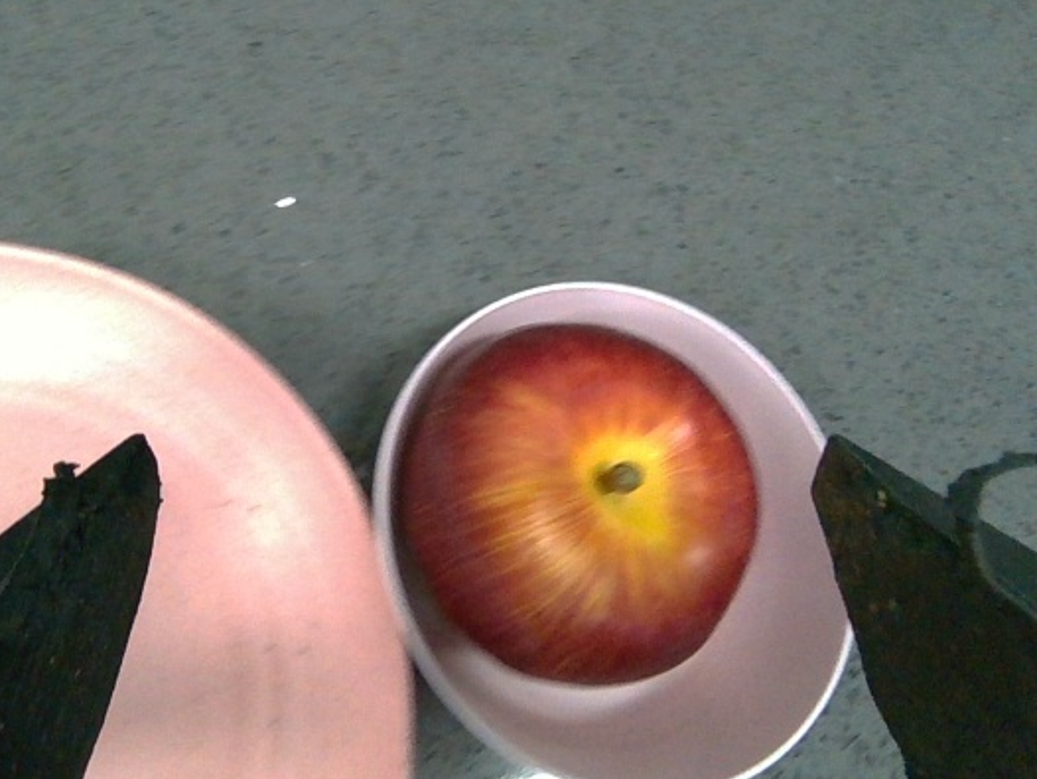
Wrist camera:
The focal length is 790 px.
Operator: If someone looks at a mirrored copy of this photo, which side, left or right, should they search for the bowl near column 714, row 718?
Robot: left
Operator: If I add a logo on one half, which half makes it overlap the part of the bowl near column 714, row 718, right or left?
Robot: right
